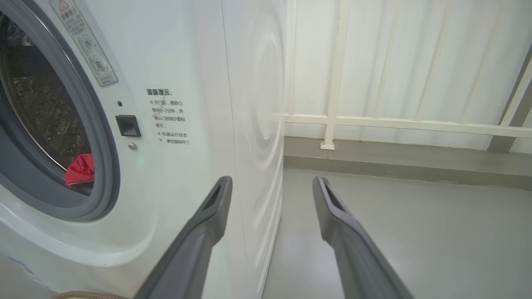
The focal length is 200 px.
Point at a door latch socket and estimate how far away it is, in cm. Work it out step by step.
Location: (127, 124)
Edge pixels: (125, 115), (131, 136)
Size in the image = √((131 - 125)² + (136 - 115)²) = 22 px
Physical size ≈ 2.2 cm
Depth = focal length × physical size / size in the image = 200 × 2.2 / 22 = 20.0 cm
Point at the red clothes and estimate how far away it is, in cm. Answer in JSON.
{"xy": [81, 170], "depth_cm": 34.7}
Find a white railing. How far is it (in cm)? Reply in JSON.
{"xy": [332, 120], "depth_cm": 96.8}
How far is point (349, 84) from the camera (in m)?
0.929
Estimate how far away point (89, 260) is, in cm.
31.3
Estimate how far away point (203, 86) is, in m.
0.147
